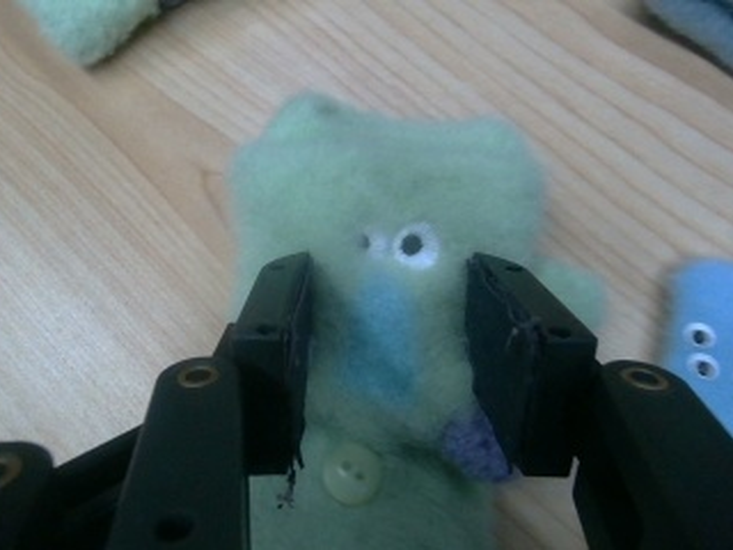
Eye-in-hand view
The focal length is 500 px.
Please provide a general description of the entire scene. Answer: A fuzzy green item with a face, including white-rimmed eyes and a blue patch, lies between the two black jaws of a gripper. A blue item with two eyes is partly visible at the right, and portions of other soft items appear at the upper corners. Everything rests on a pale surface with a wood grain.
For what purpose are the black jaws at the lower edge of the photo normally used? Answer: Gripping and holding objects
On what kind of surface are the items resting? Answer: A light wood-grain surface
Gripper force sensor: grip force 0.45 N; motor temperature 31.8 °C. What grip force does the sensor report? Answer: The sensor reports a grip force of 0.45 N.
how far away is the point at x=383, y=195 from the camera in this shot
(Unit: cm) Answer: 10.1 cm
